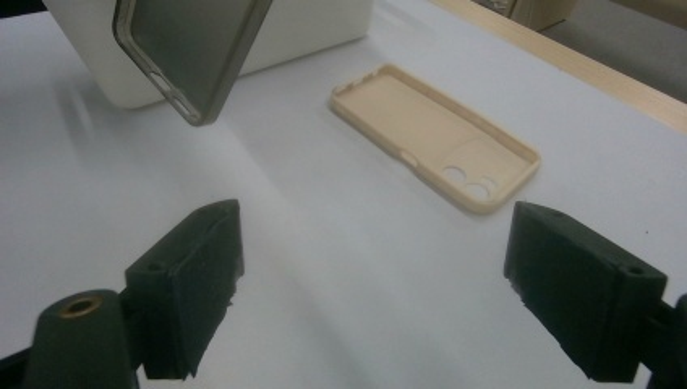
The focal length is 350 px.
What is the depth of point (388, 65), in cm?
33.6
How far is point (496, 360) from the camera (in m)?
0.182
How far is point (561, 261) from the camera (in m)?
0.075
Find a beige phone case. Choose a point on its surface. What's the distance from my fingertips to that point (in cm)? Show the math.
Where the fingertips would meet: pixel (370, 215), depth ≈ 11.2 cm
Beige phone case: pixel (438, 133), depth ≈ 28.9 cm
Forward = object depth - fingertip depth = 28.9 - 11.2 = 17.7 cm
Right of the fingertips ≈ 7.0 cm
Down from the fingertips ≈ -5.7 cm
Total distance = √(forward² + right² + down²) = √(17.7² + 7.0² + (-5.7)²) = 19.9 cm
